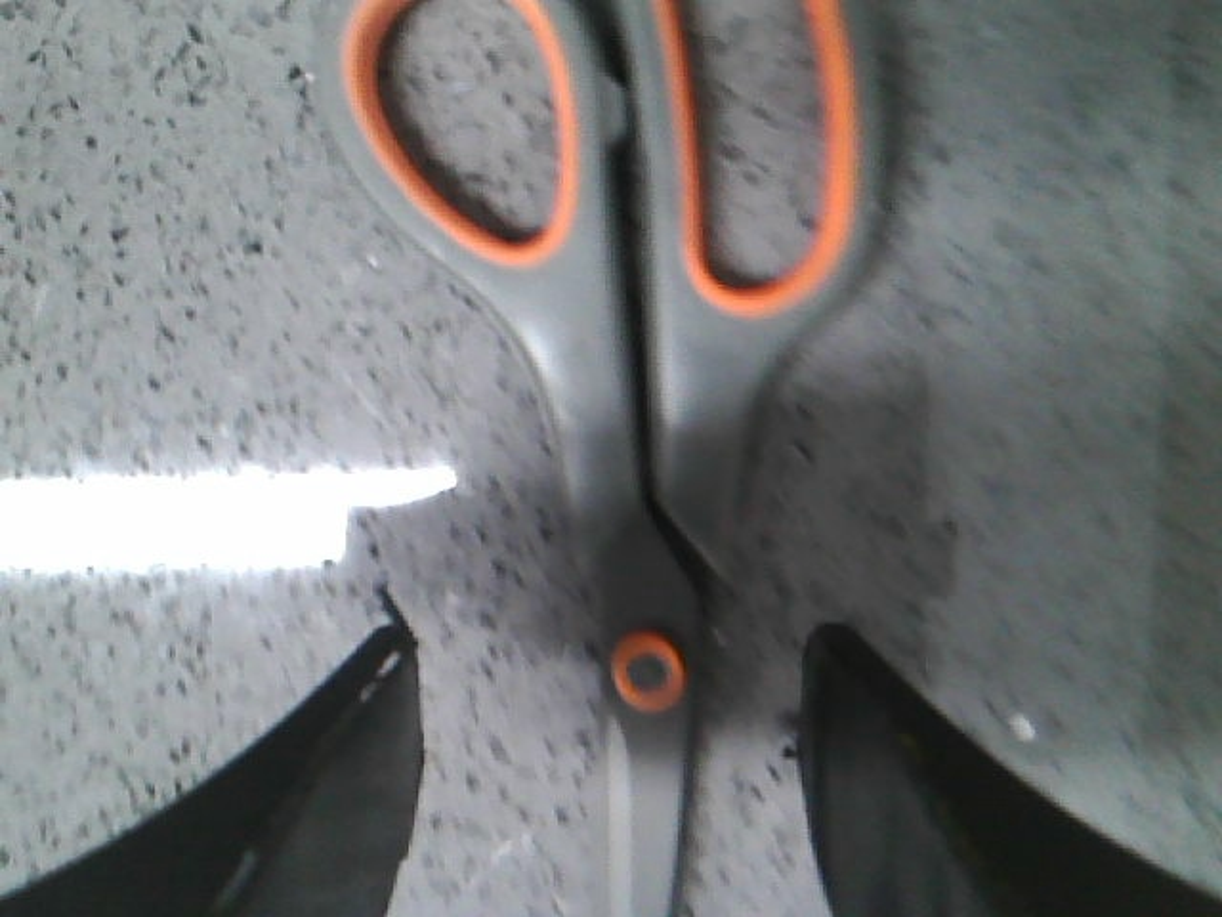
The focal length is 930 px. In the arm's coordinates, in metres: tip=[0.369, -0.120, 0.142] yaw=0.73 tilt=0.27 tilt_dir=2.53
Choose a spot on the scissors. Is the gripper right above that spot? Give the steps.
Scissors: pixel (652, 377)
Where the gripper would land: (631, 633)
Error right in the image ≈ 0.004 m
Error up in the image ≈ 0.038 m
Image right, in the arm's axes = (cos(yaw), sin(yaw)) = (cos(0.73), sin(0.73)) = (0.745, 0.667)
Image up, in the arm's axes = (-sin(yaw), cos(yaw)) = (-0.667, 0.745)
Move = error right × image right + error up × image up = 0.004 × (0.745, 0.667) + 0.038 × (-0.667, 0.745) = (-0.022, 0.031) m
New position = tip + move = (0.369, -0.120) + (-0.022, 0.031) = (0.347, -0.089) m
Length of the move = √((-0.022)² + 0.031²) = 0.038 m
Lined up (within 0.02 m)? 0.038 ≥ 0.02, so no
